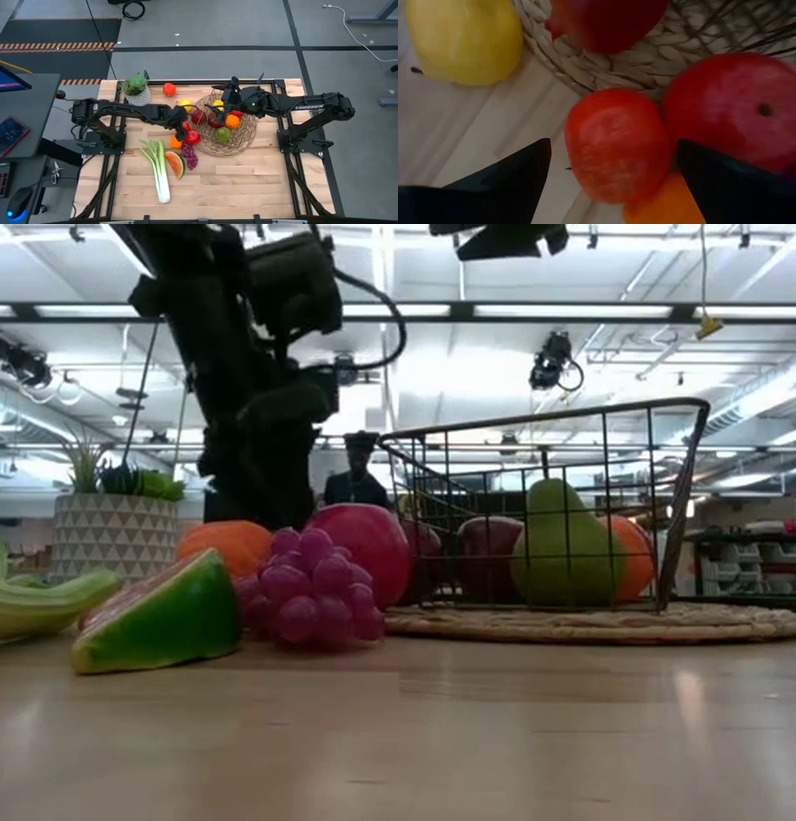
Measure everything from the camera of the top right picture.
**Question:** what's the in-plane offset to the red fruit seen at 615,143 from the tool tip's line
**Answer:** 0.001 m to the left, then 0.003 m up

